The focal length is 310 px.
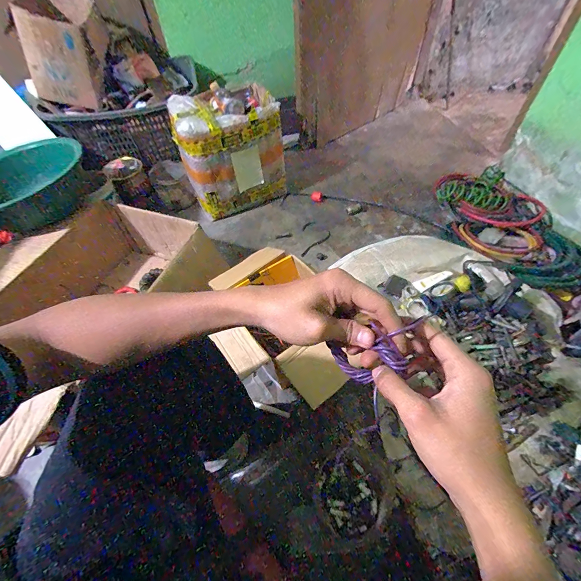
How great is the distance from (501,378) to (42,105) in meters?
1.628

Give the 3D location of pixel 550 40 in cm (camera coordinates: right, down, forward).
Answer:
(137.5, -132.4, 164.2)

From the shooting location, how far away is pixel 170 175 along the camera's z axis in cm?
118.4

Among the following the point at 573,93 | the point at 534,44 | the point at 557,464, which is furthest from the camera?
the point at 534,44

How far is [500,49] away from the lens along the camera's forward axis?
5.487 feet

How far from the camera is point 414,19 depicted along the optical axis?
4.513ft

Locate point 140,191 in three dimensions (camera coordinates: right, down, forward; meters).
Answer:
(-0.581, -0.384, 1.200)

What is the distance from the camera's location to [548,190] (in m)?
1.028

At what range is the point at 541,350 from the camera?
65.1cm

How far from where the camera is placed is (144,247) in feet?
3.322

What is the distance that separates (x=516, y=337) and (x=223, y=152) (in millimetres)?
956

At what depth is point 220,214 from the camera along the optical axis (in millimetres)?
1191

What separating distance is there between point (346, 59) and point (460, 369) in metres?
1.557

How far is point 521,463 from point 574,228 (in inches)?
32.21

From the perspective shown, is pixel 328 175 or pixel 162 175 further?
pixel 328 175

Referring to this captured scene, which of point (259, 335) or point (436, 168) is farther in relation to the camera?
point (436, 168)

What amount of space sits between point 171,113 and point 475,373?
3.789 feet

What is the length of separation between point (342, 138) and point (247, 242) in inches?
29.84

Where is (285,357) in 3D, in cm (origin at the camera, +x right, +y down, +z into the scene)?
(-1.1, 13.8, 64.0)

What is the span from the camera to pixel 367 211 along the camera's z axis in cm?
118.1

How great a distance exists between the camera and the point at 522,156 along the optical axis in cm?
108.8

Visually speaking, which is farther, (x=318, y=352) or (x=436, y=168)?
(x=436, y=168)

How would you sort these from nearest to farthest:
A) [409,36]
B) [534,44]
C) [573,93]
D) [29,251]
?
[29,251] < [573,93] < [409,36] < [534,44]
